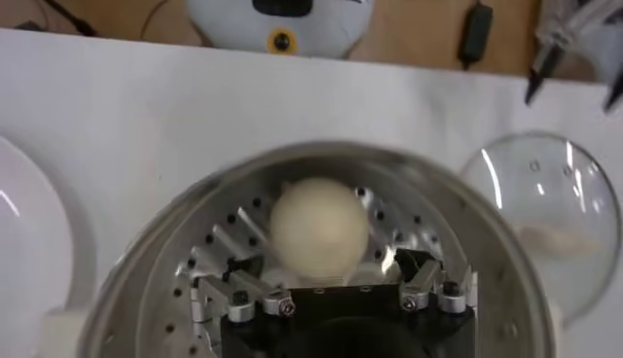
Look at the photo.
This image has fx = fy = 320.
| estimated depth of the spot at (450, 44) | 1.21 meters |
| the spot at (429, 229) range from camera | 0.28 meters |
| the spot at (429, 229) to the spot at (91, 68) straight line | 0.40 meters |
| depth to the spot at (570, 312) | 0.46 meters |
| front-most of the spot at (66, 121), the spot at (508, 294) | The spot at (508, 294) |
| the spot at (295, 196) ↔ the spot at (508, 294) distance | 0.18 meters |
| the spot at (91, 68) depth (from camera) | 0.36 meters |
